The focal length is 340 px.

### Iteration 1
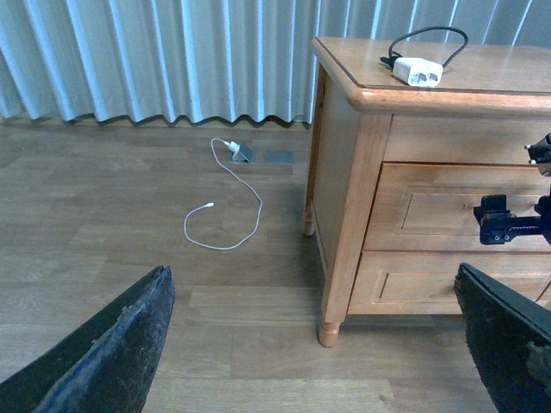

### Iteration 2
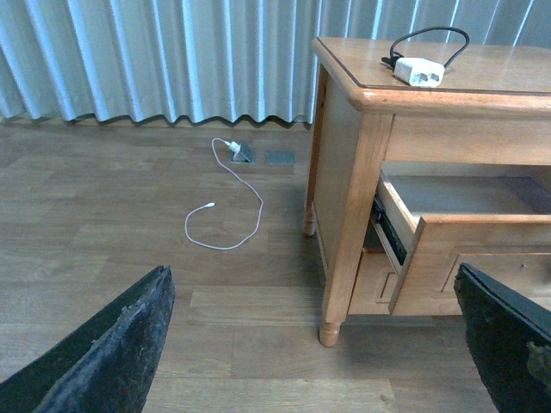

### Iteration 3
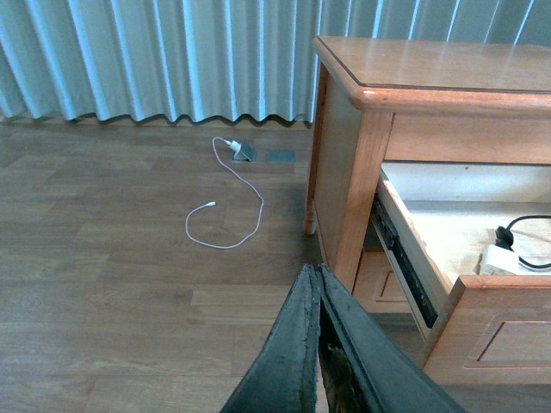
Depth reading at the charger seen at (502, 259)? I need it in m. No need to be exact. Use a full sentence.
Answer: The charger seen at (502, 259) lies at roughly 0.4 m from the camera.
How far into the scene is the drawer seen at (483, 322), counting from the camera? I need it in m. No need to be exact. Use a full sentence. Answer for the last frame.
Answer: Seen from the camera, the drawer seen at (483, 322) lies at a depth of 0.3 m.
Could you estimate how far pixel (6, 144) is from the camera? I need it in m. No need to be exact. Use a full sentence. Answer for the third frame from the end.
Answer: The distance between the lens and pixel (6, 144) is 1.5 m.
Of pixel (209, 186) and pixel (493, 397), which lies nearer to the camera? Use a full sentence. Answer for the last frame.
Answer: Looking at pixel (209, 186) and pixel (493, 397), what sits nearer the lens is pixel (493, 397).
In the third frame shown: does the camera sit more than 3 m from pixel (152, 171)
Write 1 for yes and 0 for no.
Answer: 0
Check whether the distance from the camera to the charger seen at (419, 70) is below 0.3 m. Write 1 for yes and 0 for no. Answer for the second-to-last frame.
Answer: 0
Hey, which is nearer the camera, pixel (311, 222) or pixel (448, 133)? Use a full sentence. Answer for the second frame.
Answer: The nearer to the camera, of pixel (311, 222) and pixel (448, 133), is pixel (448, 133).
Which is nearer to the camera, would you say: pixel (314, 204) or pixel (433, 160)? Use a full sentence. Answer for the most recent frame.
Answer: Between pixel (314, 204) and pixel (433, 160), the one that comes first in depth is pixel (433, 160).
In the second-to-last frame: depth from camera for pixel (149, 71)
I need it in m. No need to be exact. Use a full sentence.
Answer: Seen from the camera, pixel (149, 71) lies at a depth of 1.6 m.
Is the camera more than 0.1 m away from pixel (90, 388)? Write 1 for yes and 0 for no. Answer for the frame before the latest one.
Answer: 0
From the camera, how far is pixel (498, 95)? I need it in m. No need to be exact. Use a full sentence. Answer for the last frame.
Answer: Pixel (498, 95) appears at a camera distance of 0.4 m.
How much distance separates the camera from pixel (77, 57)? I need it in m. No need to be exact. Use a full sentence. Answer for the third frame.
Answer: The picture puts pixel (77, 57) at a depth of 1.5 m.
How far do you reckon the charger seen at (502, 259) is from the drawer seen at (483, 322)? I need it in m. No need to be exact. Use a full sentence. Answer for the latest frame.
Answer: The distance separating the charger seen at (502, 259) and the drawer seen at (483, 322) is roughly 0.2 m.
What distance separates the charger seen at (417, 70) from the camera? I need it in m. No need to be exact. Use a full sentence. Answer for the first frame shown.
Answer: The charger seen at (417, 70) sits 0.4 m from the camera.
